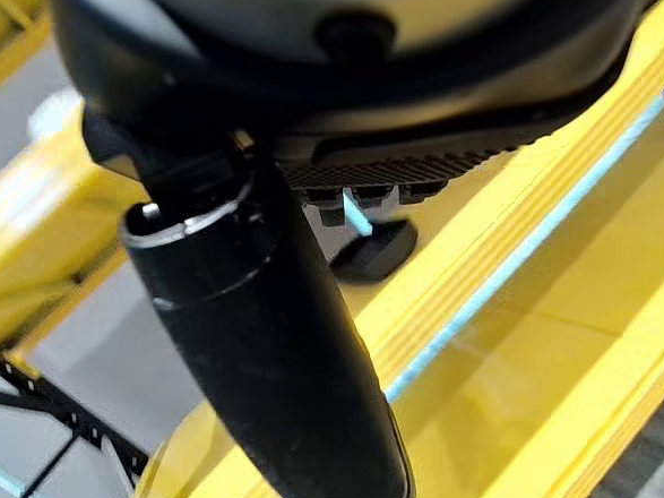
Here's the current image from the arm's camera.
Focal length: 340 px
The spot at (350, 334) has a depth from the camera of 74 mm.
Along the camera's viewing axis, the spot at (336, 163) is 71 mm out.
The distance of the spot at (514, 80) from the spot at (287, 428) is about 76 mm.
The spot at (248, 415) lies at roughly 69 mm from the camera.
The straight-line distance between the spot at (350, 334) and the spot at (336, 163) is 37 mm.
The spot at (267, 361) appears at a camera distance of 65 mm.
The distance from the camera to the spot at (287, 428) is 71 mm.
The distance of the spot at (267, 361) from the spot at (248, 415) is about 14 mm.
